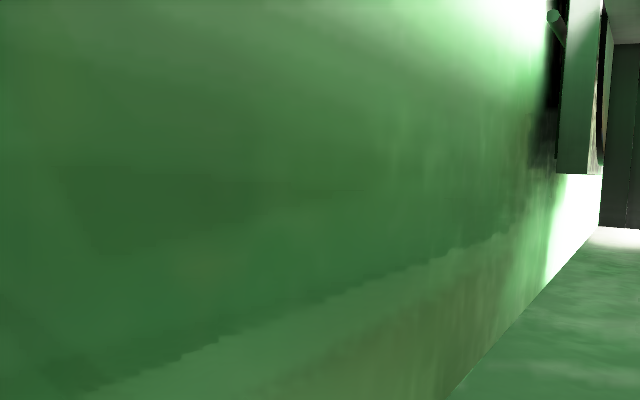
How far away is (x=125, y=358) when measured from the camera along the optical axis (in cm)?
22.6

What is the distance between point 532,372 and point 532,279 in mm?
864

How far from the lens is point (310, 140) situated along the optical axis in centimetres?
33.7

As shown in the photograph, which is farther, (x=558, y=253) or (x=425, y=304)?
(x=558, y=253)

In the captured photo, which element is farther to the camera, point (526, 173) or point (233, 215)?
point (526, 173)

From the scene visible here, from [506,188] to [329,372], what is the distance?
0.541 m

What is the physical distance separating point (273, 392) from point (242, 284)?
0.251ft

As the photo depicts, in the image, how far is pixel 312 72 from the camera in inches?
13.09

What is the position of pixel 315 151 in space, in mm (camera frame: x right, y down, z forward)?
(-3, -30, 343)

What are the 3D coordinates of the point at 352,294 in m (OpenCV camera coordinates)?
(0.023, 0.068, 0.405)

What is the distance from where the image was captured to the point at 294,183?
325 millimetres

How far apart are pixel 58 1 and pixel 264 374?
0.214 m

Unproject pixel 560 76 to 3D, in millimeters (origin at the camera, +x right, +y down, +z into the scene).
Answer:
(523, -269, 1226)

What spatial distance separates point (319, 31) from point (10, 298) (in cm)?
22.6

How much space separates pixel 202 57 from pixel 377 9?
0.631ft

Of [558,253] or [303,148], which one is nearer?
[303,148]

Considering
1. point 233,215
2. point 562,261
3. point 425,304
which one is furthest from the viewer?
point 562,261

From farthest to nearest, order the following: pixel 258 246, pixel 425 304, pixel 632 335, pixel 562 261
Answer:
1. pixel 562 261
2. pixel 425 304
3. pixel 632 335
4. pixel 258 246

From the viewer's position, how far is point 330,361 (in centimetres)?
38.3

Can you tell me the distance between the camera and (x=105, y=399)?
21.9 cm

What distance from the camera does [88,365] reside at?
21.1 centimetres

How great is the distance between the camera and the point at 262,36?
0.288 metres

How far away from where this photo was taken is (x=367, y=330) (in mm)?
433
